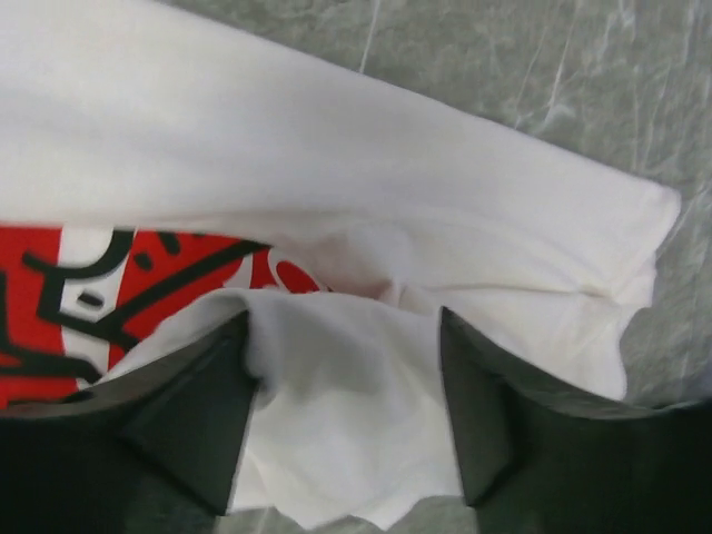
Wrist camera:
<question>distance camera the surface at (678, 230)
I need it in mm. A rough figure will do.</question>
<answer>336</answer>
<question>distance camera the surface at (138, 423)
I need it in mm. A rough figure will do.</question>
<answer>69</answer>
<question>distance camera the surface at (561, 100)
I need it in mm. A rough figure will do.</question>
<answer>250</answer>
